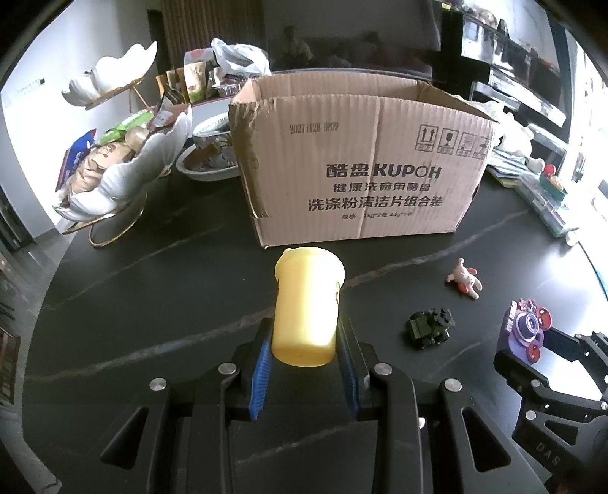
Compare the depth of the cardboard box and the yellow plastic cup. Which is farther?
cardboard box

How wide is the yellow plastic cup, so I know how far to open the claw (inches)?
1.2

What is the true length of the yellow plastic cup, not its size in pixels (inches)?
2.5

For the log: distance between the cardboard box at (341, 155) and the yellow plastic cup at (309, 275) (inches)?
3.9

